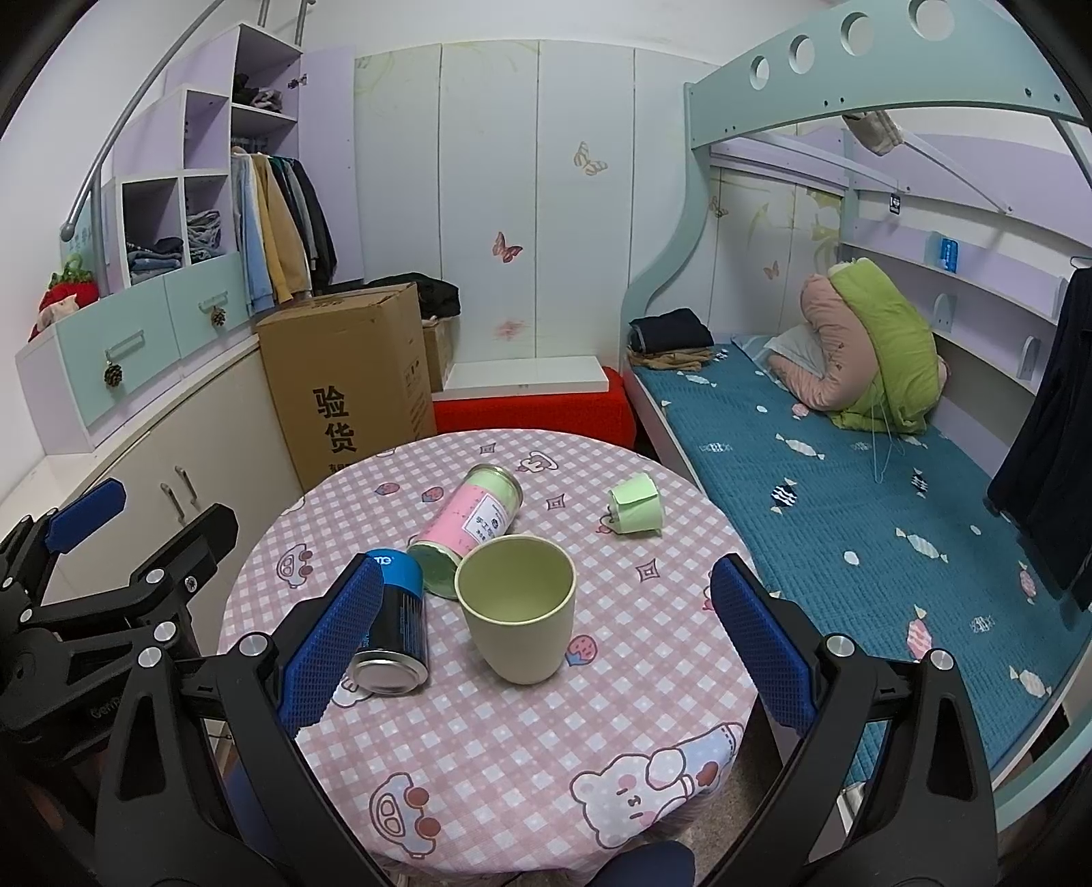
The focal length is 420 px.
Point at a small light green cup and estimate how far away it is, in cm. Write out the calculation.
Location: (637, 503)
Edges: (636, 473), (636, 533)
Size in the image = 533 - 473 = 60 px
Physical size ≈ 6.3 cm
Depth = focal length * physical size / size in the image = 420 * 6.3 / 60 = 44.1 cm
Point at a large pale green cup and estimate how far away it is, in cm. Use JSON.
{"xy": [517, 608], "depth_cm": 31.9}
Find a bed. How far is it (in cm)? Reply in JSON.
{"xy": [854, 492], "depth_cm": 90.4}
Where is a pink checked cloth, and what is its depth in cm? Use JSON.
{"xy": [519, 737], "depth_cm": 25.3}
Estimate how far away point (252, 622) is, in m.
0.321
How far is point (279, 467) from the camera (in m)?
1.172
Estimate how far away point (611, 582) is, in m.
0.389
